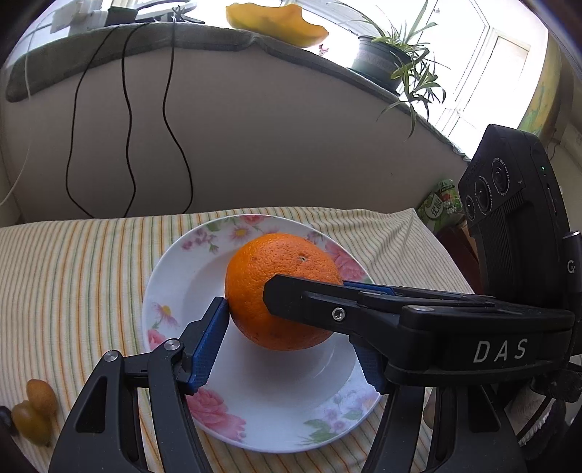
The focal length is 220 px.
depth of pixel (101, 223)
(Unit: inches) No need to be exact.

6 in

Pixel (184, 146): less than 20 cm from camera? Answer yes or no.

no

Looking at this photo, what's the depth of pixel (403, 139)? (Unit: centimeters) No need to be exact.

45 cm

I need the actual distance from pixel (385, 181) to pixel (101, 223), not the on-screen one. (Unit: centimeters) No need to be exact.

61 cm

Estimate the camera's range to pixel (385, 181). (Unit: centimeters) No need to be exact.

55 cm

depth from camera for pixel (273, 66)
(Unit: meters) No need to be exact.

0.25 m

